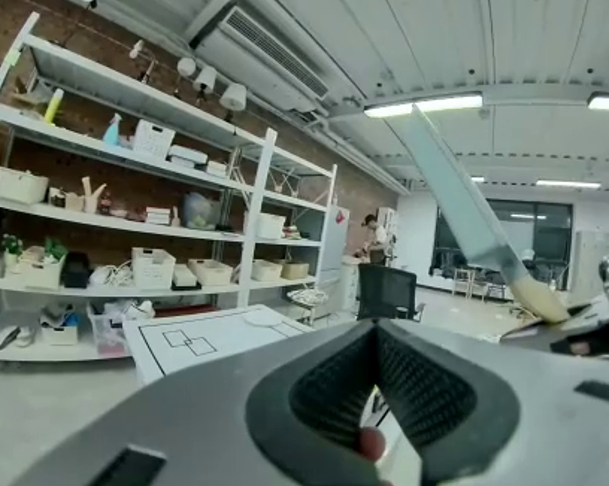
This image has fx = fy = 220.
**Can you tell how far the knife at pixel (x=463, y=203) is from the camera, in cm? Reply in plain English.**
By my estimate, the knife at pixel (x=463, y=203) is 15 cm from the camera.

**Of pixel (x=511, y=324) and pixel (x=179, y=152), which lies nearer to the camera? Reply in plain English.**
In the depth comparison of pixel (x=511, y=324) and pixel (x=179, y=152), the closer one is pixel (x=179, y=152).

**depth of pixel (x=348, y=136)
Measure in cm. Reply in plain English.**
Seen from the camera, pixel (x=348, y=136) lies at a depth of 369 cm.

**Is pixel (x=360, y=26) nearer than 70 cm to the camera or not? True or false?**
False

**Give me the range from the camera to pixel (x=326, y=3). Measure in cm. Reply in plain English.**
Pixel (x=326, y=3) sits 123 cm from the camera.

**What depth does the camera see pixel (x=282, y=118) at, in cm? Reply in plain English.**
Pixel (x=282, y=118) lies at roughly 273 cm from the camera.

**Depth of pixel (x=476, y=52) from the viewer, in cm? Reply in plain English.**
The distance between the lens and pixel (x=476, y=52) is 116 cm.

